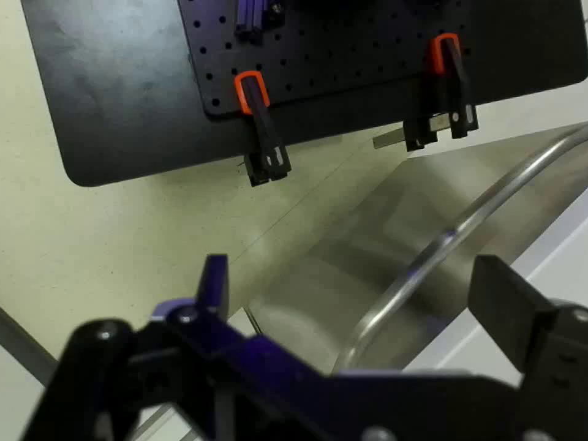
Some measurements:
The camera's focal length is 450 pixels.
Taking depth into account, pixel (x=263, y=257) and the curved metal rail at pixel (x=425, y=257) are 0.88 m apart.
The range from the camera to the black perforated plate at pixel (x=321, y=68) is 0.44 m.
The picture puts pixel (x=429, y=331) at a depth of 0.50 m.
